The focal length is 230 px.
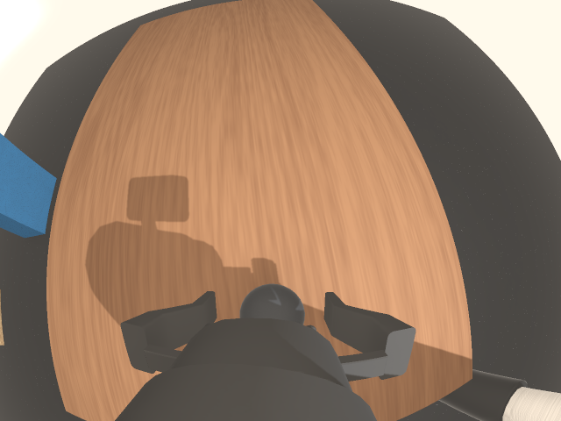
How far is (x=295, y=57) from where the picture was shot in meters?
0.359

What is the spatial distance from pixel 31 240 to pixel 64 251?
184.8 centimetres

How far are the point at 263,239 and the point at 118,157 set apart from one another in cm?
25.8

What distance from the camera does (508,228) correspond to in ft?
3.504

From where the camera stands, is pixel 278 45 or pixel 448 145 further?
pixel 448 145

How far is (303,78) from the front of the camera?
33.3cm

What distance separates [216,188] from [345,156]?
16.5cm

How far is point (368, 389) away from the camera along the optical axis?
0.577ft

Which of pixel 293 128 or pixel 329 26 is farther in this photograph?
pixel 329 26

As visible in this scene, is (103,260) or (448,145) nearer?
(103,260)

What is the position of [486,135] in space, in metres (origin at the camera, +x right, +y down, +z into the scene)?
(1.881, -0.686, 1.383)

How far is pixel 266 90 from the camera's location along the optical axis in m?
0.320

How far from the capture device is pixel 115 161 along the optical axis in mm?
276

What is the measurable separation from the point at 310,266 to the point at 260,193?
0.321 ft

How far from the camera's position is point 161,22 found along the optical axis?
0.478 meters

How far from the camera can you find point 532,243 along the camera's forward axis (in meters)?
1.017

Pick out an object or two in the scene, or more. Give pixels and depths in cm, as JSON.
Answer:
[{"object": "ball", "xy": [273, 303], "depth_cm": 16.3}]

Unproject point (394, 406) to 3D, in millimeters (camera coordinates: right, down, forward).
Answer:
(130, 222, 164)
